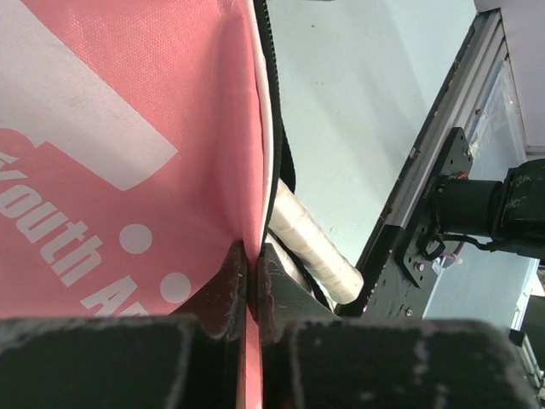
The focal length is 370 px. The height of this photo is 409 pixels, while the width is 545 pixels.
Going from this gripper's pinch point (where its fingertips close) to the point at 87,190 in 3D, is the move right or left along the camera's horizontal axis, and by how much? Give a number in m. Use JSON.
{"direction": "left", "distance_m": 0.089}

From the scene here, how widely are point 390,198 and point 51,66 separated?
32.9cm

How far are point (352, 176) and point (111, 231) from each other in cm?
21.8

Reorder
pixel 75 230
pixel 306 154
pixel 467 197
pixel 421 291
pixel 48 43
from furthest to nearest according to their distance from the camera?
pixel 421 291
pixel 467 197
pixel 306 154
pixel 75 230
pixel 48 43

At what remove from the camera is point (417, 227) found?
1.335 ft

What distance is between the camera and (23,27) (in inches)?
6.25

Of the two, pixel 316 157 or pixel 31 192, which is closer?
pixel 31 192

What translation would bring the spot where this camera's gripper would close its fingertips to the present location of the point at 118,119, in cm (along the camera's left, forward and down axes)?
(7.0, 3.3, -6.1)

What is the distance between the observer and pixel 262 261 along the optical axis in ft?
0.387

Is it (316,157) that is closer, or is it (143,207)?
(143,207)

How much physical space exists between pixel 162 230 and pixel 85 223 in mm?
39

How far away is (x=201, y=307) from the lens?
0.082 meters

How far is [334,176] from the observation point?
317mm

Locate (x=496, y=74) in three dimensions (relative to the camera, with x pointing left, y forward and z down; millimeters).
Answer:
(-328, 546, -190)

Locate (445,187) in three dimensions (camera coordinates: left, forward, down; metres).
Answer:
(-0.197, 0.424, -0.020)

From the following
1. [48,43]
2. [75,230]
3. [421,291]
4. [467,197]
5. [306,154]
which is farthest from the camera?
[421,291]

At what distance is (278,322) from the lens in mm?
72

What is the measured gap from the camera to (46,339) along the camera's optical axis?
0.032 m

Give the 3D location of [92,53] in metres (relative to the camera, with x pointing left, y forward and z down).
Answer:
(0.087, 0.172, -0.073)

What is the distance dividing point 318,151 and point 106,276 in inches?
7.30

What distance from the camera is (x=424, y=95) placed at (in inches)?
16.43

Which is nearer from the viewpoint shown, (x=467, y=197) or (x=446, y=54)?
(x=467, y=197)

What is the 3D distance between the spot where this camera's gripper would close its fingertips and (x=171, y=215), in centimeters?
6.6

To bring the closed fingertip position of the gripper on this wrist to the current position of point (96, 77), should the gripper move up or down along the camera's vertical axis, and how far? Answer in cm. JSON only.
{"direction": "up", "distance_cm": 8.0}

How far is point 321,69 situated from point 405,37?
0.142 metres

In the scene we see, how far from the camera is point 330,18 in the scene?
296 millimetres
